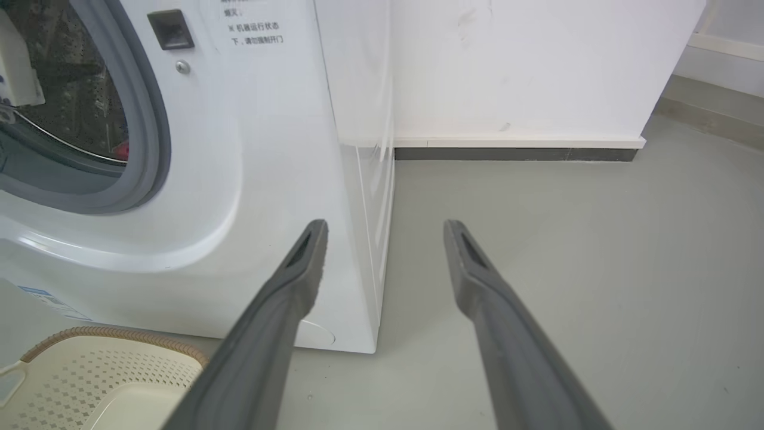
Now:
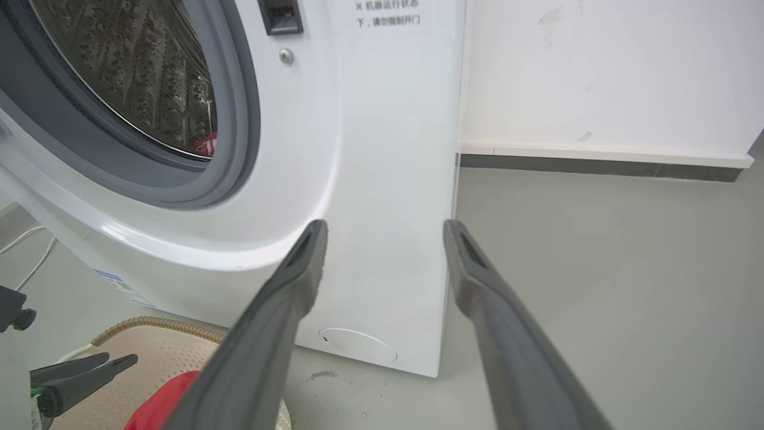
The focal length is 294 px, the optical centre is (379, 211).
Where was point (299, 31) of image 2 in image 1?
[191, 46]
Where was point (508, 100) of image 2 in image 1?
[436, 95]
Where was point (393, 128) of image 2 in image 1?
[281, 128]
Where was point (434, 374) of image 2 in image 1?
[372, 350]
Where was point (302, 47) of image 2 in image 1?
[196, 59]
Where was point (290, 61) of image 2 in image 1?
[186, 71]
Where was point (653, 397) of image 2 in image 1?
[561, 349]
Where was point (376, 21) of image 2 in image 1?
[248, 40]
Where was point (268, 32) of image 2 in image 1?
[163, 47]
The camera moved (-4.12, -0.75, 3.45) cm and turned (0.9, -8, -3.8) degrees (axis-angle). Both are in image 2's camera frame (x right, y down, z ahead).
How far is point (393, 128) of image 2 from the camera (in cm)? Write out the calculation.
Match in image 1: (281, 128)
Lens distortion: small
Without the rotation = (281, 128) rotated by (-0.9, 8, 3.8) degrees = (330, 131)
Parallax in x = 330 − 393 = -63 px
Pixels from centre = 330 − 379 = -49 px
Depth = (focal length × move right − pixels from centre × move ahead) ÷ parallax = (294 × (-4.12) − (-49) × 3.45) ÷ (-63) = (-1211.28 − (-169.05)) ÷ (-63) = -1042.23 ÷ (-63) = 16.5 cm
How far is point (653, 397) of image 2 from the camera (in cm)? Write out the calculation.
Match in image 1: (561, 349)
Lens distortion: too large to triangulate
Estimated depth ≈ 38.5 cm
